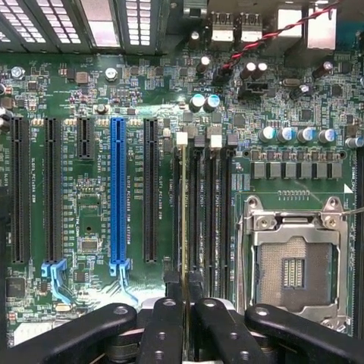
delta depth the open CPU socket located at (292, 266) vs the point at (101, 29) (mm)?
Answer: 43
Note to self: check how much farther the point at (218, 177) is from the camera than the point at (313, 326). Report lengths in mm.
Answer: 105
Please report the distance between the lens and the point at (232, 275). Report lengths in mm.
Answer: 199
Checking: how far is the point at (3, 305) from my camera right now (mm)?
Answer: 180
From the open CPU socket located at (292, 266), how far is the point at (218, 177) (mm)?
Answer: 78
